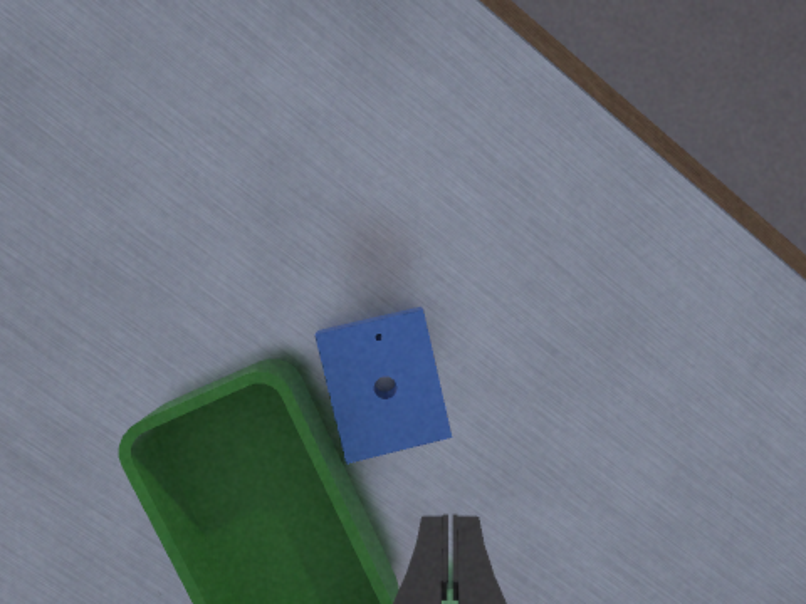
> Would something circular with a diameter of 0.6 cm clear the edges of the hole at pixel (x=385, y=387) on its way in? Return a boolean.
true
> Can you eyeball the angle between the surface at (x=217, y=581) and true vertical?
about 1°
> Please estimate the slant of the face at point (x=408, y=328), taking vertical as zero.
about 90°
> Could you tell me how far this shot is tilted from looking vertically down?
about 5°
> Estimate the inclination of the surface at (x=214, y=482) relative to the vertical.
about 90°
